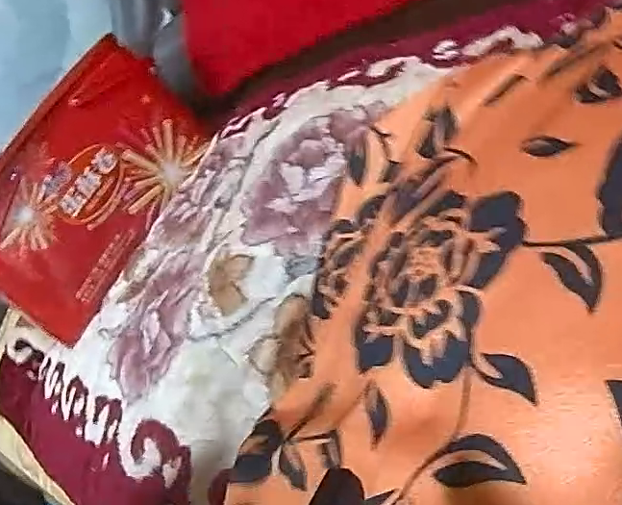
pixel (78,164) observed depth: 62.7 centimeters
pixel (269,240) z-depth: 41.2 centimeters
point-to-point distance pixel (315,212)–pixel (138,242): 33.3 centimeters
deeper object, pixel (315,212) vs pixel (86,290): pixel (86,290)
